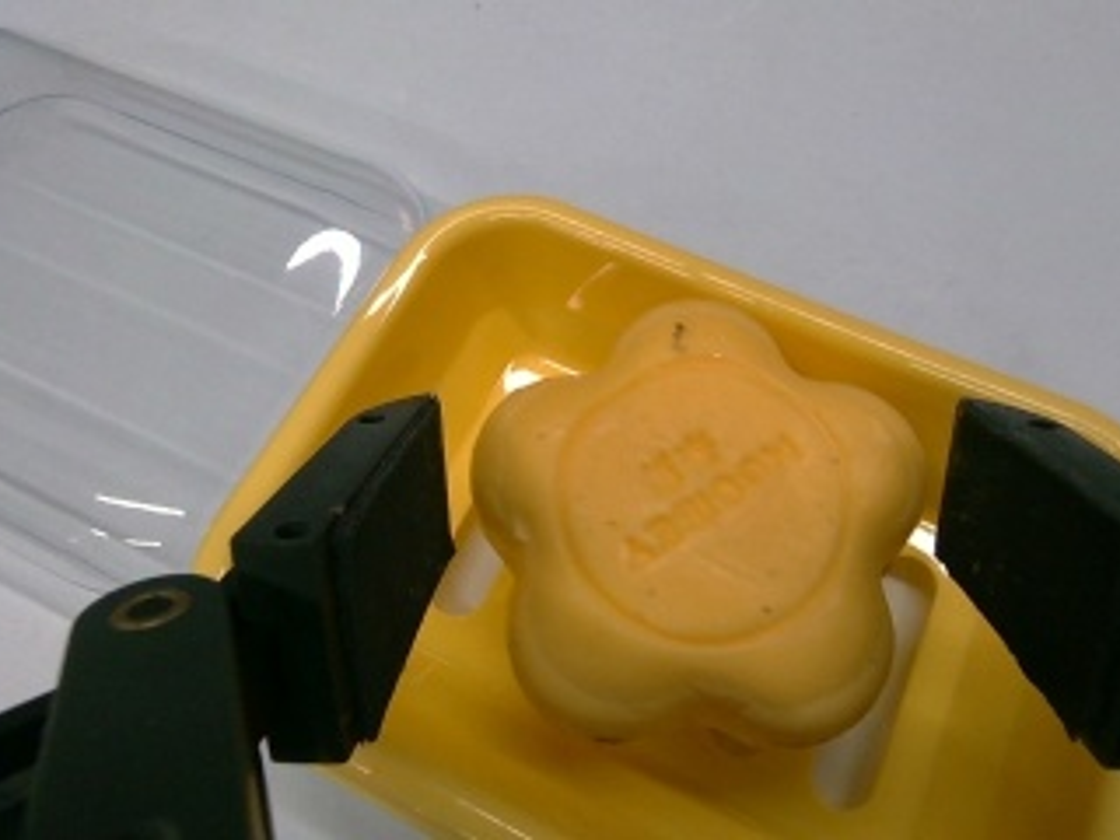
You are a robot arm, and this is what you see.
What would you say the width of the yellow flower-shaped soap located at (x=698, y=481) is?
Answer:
5.7 cm
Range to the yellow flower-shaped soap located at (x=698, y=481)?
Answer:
9.9 cm
